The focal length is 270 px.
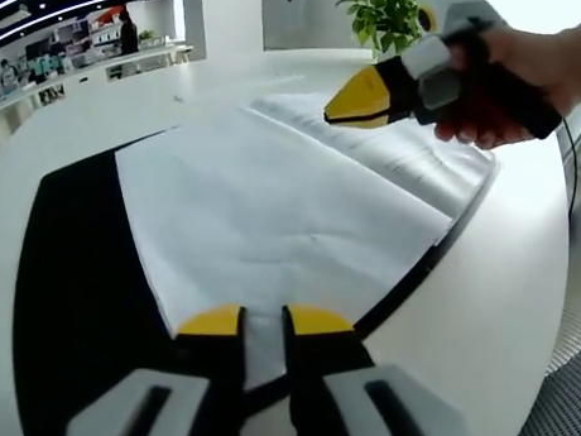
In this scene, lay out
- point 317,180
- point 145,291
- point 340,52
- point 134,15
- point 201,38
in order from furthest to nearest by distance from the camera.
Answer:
point 134,15
point 201,38
point 340,52
point 317,180
point 145,291

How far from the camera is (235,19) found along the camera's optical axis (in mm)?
2192

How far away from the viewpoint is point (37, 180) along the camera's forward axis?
0.709 feet

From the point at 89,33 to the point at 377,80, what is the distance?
17.147ft

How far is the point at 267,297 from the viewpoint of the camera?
13.2cm

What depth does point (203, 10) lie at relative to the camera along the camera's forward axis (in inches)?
76.19

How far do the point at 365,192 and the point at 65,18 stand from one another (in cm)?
732.4

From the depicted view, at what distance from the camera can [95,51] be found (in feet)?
9.11

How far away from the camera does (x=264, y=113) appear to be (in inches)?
12.24

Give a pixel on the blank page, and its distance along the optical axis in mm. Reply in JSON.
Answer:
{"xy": [273, 212], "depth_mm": 179}

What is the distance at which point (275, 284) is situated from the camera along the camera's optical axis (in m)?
0.14

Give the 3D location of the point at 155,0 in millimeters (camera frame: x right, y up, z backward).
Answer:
(-3117, 5130, -4132)

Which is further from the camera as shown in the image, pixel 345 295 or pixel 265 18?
pixel 265 18

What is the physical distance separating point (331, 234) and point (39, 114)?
90.3 cm

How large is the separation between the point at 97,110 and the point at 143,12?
6615 mm

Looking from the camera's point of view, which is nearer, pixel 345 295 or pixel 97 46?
pixel 345 295

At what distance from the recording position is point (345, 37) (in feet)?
7.80

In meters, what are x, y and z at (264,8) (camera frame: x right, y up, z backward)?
(-0.293, 2.930, -2.880)
